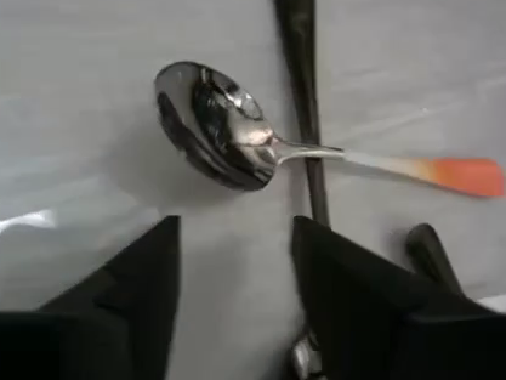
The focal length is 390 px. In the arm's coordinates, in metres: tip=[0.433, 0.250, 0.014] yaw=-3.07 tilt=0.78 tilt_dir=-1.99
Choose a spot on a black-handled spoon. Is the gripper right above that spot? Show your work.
Black-handled spoon: pixel (300, 64)
Where the gripper would land: (220, 238)
Error right in the picture ≈ 0.031 m
Error up in the picture ≈ 0.064 m
Picture right, in the arm's axes = (cos(yaw), sin(yaw)) = (cos(-3.07), sin(-3.07)) = (-0.997, -0.072)
Picture up, in the arm's axes = (-sin(yaw), cos(yaw)) = (0.072, -0.997)
Move = error right * picture right + error up * picture up = 0.031 * (-0.997, -0.072) + 0.064 * (0.072, -0.997) = (-0.026, -0.066) m
Target = tip + move = (0.433, 0.250) + (-0.026, -0.066) = (0.407, 0.184) m
Distance to move = sqrt((-0.026)^2 + (-0.066)^2) = 0.071 m
Lined up (within 0.02 m)? 0.071 >= 0.02, so no
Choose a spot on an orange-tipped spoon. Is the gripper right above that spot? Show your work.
Orange-tipped spoon: pixel (231, 136)
Where the gripper would land: (220, 238)
Error right in the picture ≈ -0.012 m (as if seen from straight overhead; perspective puts the point's pixel right of the landing spot)
Error up in the picture ≈ 0.020 m
Picture right, in the arm's axes = (cos(yaw), sin(yaw)) = (cos(-3.07), sin(-3.07)) = (-0.997, -0.072)
Picture up, in the arm's axes = (-sin(yaw), cos(yaw)) = (0.072, -0.997)
Move = error right * picture right + error up * picture up = -0.012 * (-0.997, -0.072) + 0.020 * (0.072, -0.997) = (0.013, -0.019) m
Target = tip + move = (0.433, 0.250) + (0.013, -0.019) = (0.446, 0.231) m
Distance to move = sqrt(0.013^2 + (-0.019)^2) = 0.023 m
Lined up (within 0.02 m)? 0.023 >= 0.02, so no
